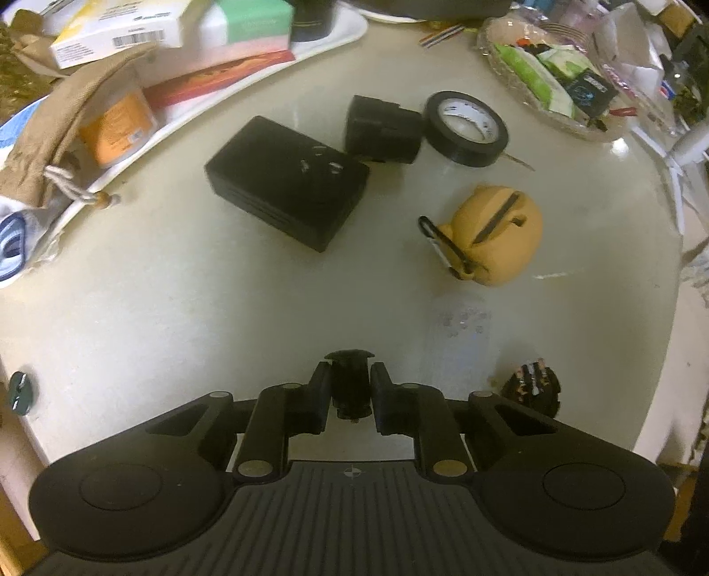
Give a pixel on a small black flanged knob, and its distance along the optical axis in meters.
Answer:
(349,388), 0.139 meters

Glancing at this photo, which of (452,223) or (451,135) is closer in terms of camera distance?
(452,223)

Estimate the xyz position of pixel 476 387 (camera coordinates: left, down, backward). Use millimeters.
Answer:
(-74, 54, -180)

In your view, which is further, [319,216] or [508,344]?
[508,344]

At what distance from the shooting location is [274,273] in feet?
0.60

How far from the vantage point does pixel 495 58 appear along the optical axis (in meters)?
0.26

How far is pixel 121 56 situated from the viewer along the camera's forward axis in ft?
0.39

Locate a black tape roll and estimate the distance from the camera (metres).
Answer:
(465, 129), 0.233 metres

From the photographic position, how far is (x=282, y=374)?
0.17 meters

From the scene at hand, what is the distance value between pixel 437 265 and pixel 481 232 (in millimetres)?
38

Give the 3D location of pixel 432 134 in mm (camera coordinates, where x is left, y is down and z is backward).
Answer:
(-60, -119, -220)

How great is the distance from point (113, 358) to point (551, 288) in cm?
29.3

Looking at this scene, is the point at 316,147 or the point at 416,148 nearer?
the point at 316,147

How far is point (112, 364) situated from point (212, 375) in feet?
0.22

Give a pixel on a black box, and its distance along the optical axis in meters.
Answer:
[288,181], 0.166 meters

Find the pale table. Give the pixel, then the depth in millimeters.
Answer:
(177, 310), 169 millimeters

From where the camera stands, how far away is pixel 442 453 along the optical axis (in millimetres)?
63

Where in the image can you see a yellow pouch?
[496,234]

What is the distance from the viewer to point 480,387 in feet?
0.59

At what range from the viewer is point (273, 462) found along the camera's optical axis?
0.205ft

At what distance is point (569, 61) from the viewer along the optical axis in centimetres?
26.8

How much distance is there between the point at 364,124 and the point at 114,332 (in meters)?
0.20
